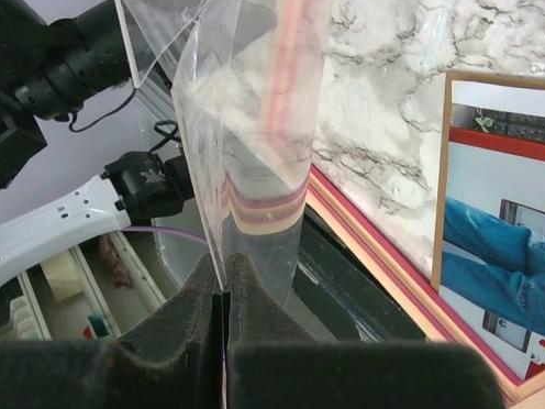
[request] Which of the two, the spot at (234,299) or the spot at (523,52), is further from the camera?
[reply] spot at (523,52)
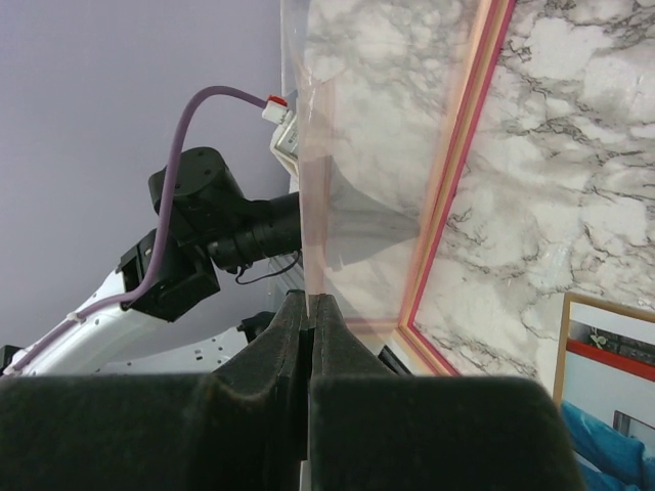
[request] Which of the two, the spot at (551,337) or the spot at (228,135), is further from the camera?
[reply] spot at (228,135)
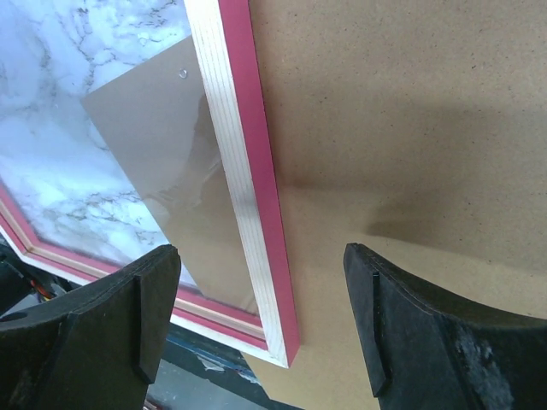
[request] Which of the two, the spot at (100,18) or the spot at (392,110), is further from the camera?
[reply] spot at (100,18)
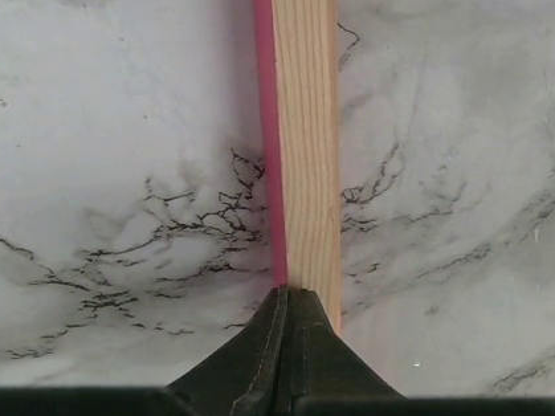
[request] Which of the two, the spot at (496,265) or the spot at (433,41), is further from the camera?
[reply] spot at (496,265)
